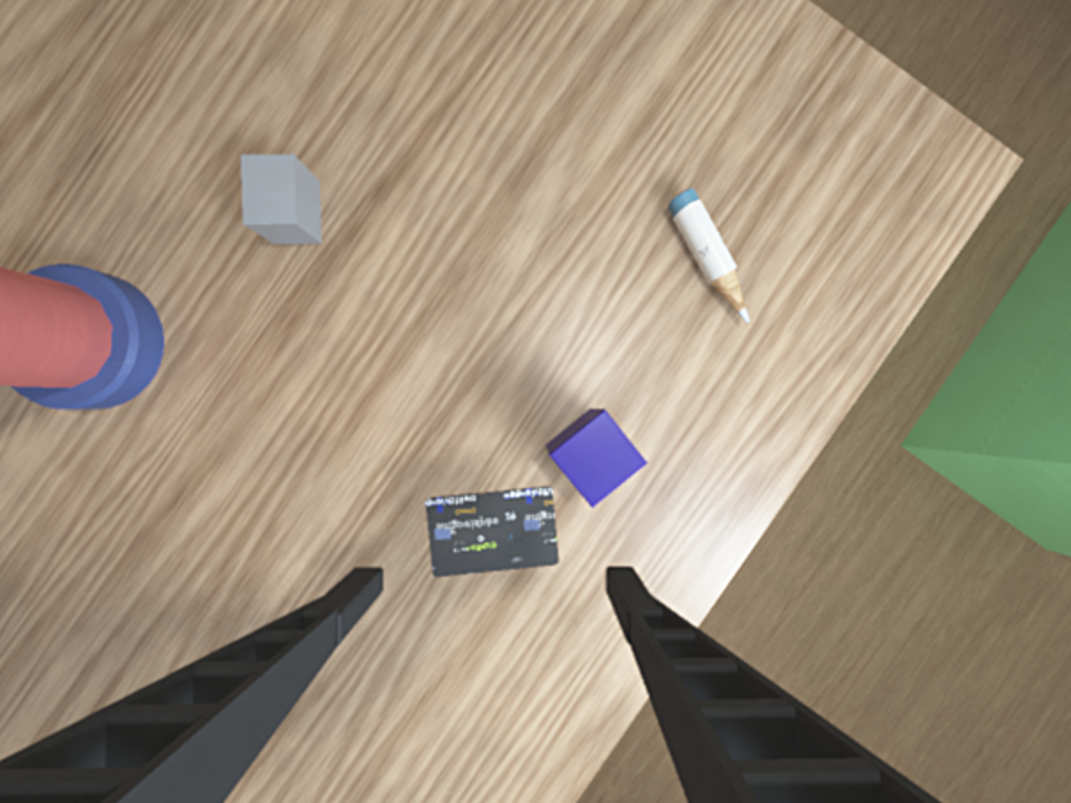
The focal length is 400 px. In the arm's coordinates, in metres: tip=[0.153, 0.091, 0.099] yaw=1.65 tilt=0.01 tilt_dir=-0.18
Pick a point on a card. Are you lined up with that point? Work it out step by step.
Card: at (492, 531)
Going straight down, the gripper lands at: (516, 478)
Gap right in the picture ≈ -0.016 m
Gap up in the picture ≈ -0.036 m
Picture right, in the arm's axes = (cos(yaw), sin(yaw)) = (cos(1.65), sin(1.65)) = (-0.079, 0.997)
Picture up, in the arm's axes = (-sin(yaw), cos(yaw)) = (-0.997, -0.079)
Move = gap right · picture right + gap up · picture up = -0.016 · (-0.079, 0.997) + (-0.036) · (-0.997, -0.079) = (0.037, -0.013) m
New position = tip + move = (0.153, 0.091) + (0.037, -0.013) = (0.190, 0.078) m
Distance to move = √(0.037² + (-0.013)²) = 0.039 m
Lined up (within 0.02 m)? 0.039 ≥ 0.02, so no
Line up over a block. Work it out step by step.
Block: at (594, 455)
Going straight down, the gripper lands at: (516, 478)
Gap right in the picture ≈ 0.044 m
Gap up in the picture ≈ 0.024 m
Picture right, in the arm's axes = (cos(yaw), sin(yaw)) = (cos(1.65), sin(1.65)) = (-0.079, 0.997)
Picture up, in the arm's axes = (-sin(yaw), cos(yaw)) = (-0.997, -0.079)
Move = gap right · picture right + gap up · picture up = 0.044 · (-0.079, 0.997) + 0.024 · (-0.997, -0.079) = (-0.027, 0.042) m
New position = tip + move = (0.153, 0.091) + (-0.027, 0.042) = (0.126, 0.133) m
Distance to move = √((-0.027)² + 0.042²) = 0.050 m
Lined up to begin with (within 0.02 m)? 0.050 ≥ 0.02, so no
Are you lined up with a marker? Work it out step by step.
Marker: at (707, 248)
Going straight down, the gripper lands at: (516, 478)
Gap right in the picture ≈ 0.121 m
Gap up in the picture ≈ 0.150 m
Picture right, in the arm's axes = (cos(yaw), sin(yaw)) = (cos(1.65), sin(1.65)) = (-0.079, 0.997)
Picture up, in the arm's axes = (-sin(yaw), cos(yaw)) = (-0.997, -0.079)
Move = gap right · picture right + gap up · picture up = 0.121 · (-0.079, 0.997) + 0.150 · (-0.997, -0.079) = (-0.159, 0.109) m
New position = tip + move = (0.153, 0.091) + (-0.159, 0.109) = (-0.006, 0.200) m
Distance to move = √((-0.159)² + 0.109²) = 0.193 m
Lined up (within 0.02 m)? 0.193 ≥ 0.02, so no
